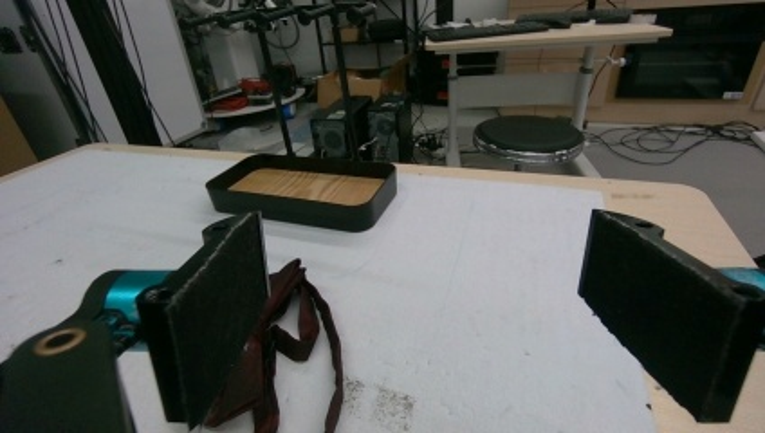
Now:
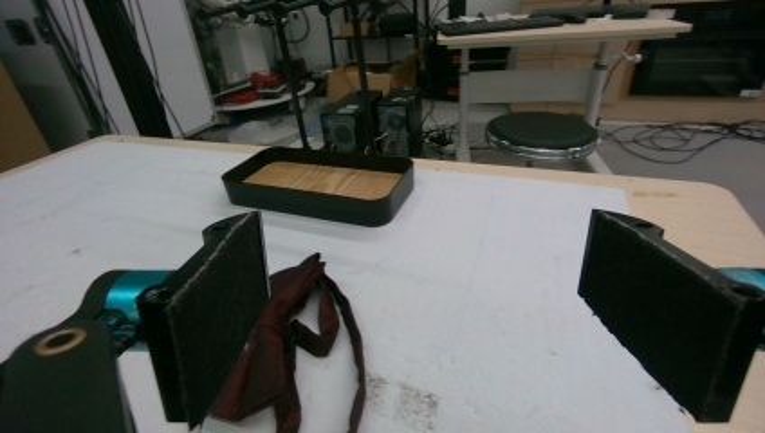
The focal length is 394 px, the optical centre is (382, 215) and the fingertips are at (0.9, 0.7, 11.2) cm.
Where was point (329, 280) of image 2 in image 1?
[309, 285]
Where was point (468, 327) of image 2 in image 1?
[445, 329]
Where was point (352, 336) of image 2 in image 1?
[331, 340]
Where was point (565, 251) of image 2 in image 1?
[542, 254]
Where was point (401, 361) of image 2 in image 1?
[379, 364]
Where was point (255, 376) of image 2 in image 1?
[233, 381]
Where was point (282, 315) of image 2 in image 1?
[262, 321]
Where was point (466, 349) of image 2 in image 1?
[443, 351]
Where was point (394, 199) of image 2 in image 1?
[376, 204]
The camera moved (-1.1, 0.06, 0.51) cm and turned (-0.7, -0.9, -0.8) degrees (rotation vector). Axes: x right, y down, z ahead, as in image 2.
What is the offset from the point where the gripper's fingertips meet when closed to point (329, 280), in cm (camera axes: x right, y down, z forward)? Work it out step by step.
Same point in image 1: (309, 285)
Lens distortion: small
Corrected for the turn = (309, 285) rotated by (0.7, 0.9, 0.8) degrees = (315, 279)
Shift in x = 315 - 329 = -14 px
Pixels from centre = 315 - 382 = -67 px
Depth = (focal length * move right - pixels from centre * move ahead) / shift = (394 * (-1.1) - (-67) * 0.51) / (-14) = (-433.4 - (-34.17)) / (-14) = -399.23 / (-14) = 28.5 cm
Right of the camera = (x - centre x) * depth / focal length = (329 - 382) * 28.5 / 394 = -3.8 cm
Down from the camera = (y - centre y) * depth / focal length = (280 - 215) * 28.5 / 394 = 4.7 cm
Offset = (right, down, depth) - fingertips = (-3.8, 4.7, 28.5) - (0.9, 0.7, 11.2) = (-4.7, 4.0, 17.3) cm
Would closing now pinch that exact spot? no
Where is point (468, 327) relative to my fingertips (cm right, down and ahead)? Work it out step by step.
Same point in image 1: (445, 329)
Lens distortion: small
Corrected for the turn = (445, 329) rotated by (0.7, 0.9, 0.8) degrees = (450, 325)
Shift in x = 450 - 468 = -18 px
Pixels from centre = 450 - 382 = 68 px
Depth = (focal length * move right - pixels from centre * move ahead) / shift = (394 * (-1.1) - 68 * 0.51) / (-18) = (-433.4 - 34.68) / (-18) = -468.08 / (-18) = 26.0 cm
Right of the camera = (x - centre x) * depth / focal length = (468 - 382) * 26.0 / 394 = 5.7 cm
Down from the camera = (y - centre y) * depth / focal length = (327 - 215) * 26.0 / 394 = 7.4 cm
Offset = (right, down, depth) - fingertips = (5.7, 7.4, 26.0) - (0.9, 0.7, 11.2) = (4.8, 6.7, 14.8) cm
Would closing now pinch that exact spot? no
